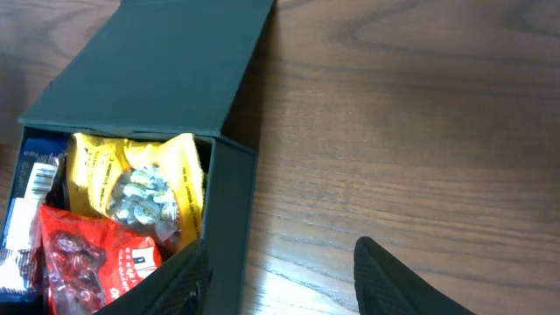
Which half of the photo would you search to find the red snack packet at x=101, y=258, left or right?
left
If I push the crinkly yellow packet at x=135, y=179 from its right side, will it move away from the centre or toward the centre of the photo?
away from the centre
On a round trip from its current spot to the red snack packet at x=101, y=258 and back, does the gripper's return leg head left in the camera view?
no
